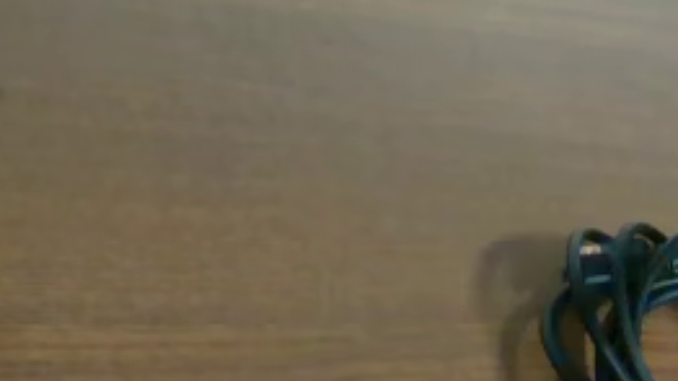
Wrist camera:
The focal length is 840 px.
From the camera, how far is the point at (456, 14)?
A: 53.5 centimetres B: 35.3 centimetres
A
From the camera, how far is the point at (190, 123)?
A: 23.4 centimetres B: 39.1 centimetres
B
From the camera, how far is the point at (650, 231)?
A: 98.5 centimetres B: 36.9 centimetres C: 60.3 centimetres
B
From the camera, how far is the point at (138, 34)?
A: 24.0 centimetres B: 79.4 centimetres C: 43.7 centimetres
C
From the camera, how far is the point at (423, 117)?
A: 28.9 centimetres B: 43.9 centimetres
B
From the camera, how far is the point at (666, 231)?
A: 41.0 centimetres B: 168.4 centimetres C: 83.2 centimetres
A
